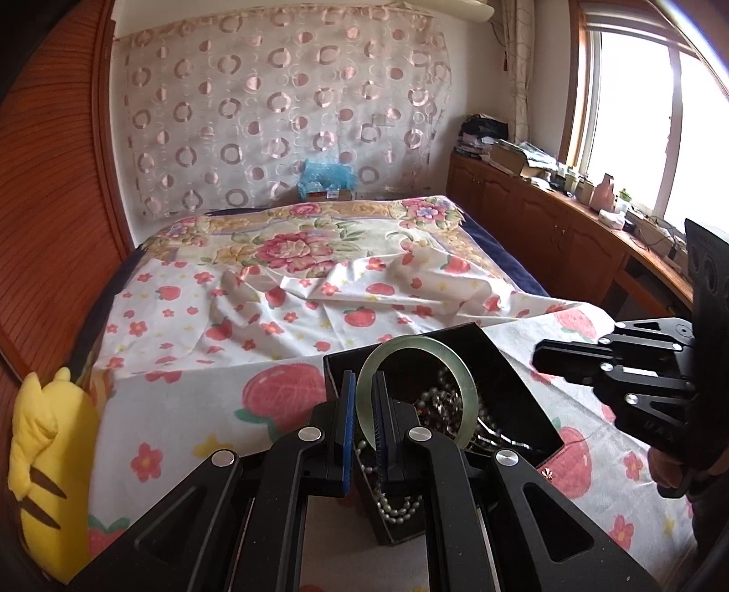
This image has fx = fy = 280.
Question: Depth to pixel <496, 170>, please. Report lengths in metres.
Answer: 1.50 metres

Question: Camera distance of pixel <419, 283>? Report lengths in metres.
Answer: 0.78 metres

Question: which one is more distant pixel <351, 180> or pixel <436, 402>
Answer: pixel <351, 180>

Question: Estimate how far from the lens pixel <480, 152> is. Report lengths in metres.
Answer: 1.67 metres

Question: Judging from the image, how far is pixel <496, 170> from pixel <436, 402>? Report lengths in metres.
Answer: 1.81 metres

